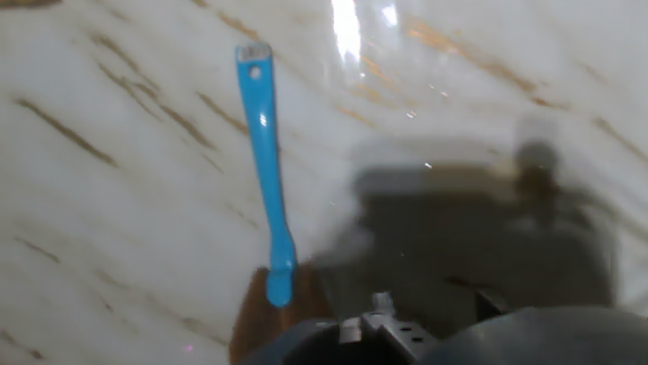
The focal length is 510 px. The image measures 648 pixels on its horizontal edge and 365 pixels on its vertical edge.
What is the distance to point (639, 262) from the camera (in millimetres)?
371

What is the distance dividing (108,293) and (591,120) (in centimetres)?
38.9

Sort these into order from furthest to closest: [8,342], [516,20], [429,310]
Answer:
[8,342]
[429,310]
[516,20]

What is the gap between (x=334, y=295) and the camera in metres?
0.398

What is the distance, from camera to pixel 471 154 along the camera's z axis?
37.3 centimetres

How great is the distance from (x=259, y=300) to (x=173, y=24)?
20.9 cm

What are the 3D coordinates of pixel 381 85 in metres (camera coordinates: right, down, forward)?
(0.042, -0.071, 0.372)

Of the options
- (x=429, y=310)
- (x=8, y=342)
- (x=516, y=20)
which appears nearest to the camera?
(x=516, y=20)

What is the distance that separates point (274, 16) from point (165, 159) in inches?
5.28

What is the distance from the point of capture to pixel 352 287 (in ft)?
1.300

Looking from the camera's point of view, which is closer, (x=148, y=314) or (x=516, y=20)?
(x=516, y=20)

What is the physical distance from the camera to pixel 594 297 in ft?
1.240

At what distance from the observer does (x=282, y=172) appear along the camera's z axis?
388 millimetres

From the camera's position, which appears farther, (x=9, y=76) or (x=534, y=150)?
(x=9, y=76)

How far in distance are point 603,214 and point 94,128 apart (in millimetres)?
384

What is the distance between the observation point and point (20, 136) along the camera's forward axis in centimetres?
40.2

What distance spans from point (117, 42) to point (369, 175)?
20.9 cm

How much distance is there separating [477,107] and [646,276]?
179 mm

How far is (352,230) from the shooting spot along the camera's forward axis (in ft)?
1.278

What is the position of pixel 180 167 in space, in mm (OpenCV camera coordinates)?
(-109, -12, 394)

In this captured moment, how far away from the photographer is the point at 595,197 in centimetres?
36.8

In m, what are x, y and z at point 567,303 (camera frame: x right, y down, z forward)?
(0.184, 0.091, 0.381)
